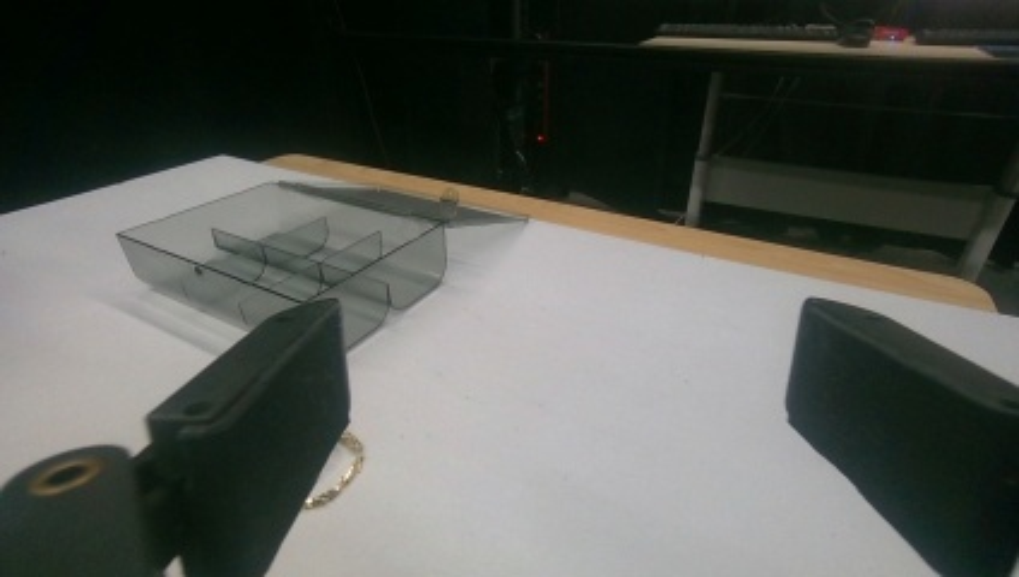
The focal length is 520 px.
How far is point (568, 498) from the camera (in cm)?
21.7
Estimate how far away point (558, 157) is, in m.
2.139
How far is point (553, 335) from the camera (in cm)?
32.2
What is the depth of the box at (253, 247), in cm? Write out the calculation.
True span ≈ 21.3 cm
Edges: (132, 227), (440, 280)
Apparent span = √((440 - 132)² + (280 - 227)²) = 313 px
Depth = focal length · true span / apparent span = 520 · 21.3 / 313 = 35.4 cm
